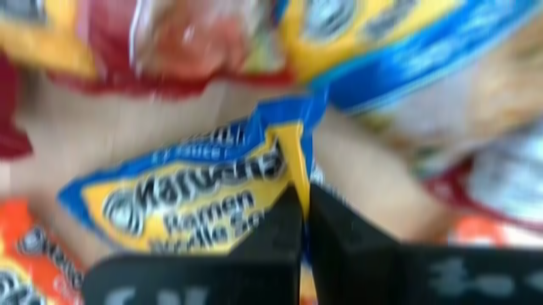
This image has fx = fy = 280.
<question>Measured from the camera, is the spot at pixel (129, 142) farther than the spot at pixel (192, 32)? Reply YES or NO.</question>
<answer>YES</answer>
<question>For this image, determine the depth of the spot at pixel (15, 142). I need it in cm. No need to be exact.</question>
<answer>~11 cm</answer>
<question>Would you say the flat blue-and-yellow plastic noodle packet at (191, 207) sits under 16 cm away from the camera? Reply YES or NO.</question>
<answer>YES</answer>
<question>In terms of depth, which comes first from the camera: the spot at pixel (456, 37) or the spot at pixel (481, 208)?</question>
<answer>the spot at pixel (456, 37)</answer>
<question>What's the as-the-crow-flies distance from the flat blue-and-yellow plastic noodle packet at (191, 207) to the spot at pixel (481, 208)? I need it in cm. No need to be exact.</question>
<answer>~14 cm</answer>
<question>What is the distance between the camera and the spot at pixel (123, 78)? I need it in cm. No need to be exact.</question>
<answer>~10 cm</answer>
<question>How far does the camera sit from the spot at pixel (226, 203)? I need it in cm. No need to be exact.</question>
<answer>~11 cm</answer>
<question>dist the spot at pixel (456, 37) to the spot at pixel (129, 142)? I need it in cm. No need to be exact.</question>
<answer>~14 cm</answer>
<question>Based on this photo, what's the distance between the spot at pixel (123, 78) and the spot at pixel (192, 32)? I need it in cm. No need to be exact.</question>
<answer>~3 cm</answer>
